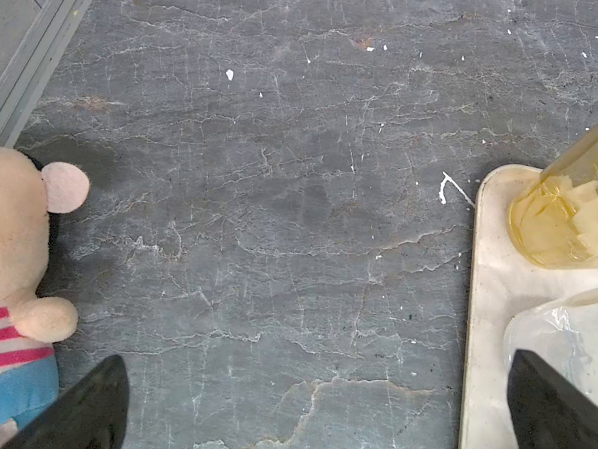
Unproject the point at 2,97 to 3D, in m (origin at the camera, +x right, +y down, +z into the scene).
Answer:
(-0.278, -0.114, 0.373)

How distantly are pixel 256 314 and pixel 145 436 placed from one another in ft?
0.311

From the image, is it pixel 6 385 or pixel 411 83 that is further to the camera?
pixel 411 83

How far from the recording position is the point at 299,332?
0.290m

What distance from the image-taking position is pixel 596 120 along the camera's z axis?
0.323 metres

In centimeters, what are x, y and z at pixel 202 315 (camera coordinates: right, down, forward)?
(-6.7, 5.7, 29.3)

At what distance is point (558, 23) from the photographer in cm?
34.5

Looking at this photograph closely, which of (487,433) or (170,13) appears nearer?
(487,433)

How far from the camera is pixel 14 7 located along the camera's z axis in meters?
0.373

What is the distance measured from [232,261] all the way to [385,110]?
0.559 ft

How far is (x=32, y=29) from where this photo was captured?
1.293ft

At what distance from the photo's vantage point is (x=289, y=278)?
11.71 inches

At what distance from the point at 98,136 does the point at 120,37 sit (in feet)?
0.299

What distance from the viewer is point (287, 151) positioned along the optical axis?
318mm

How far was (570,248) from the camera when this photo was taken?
0.779 ft

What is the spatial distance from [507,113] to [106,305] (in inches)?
13.69

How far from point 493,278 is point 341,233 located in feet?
0.382

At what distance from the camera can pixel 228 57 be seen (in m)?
0.337

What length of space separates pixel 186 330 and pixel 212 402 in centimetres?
4.6

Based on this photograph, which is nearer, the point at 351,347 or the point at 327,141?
the point at 351,347

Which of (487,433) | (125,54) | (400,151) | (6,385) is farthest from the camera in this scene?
(125,54)

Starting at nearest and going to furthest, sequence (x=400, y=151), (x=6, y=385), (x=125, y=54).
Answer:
(x=6, y=385) < (x=400, y=151) < (x=125, y=54)

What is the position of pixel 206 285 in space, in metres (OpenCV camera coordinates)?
(-0.065, 0.039, 0.297)
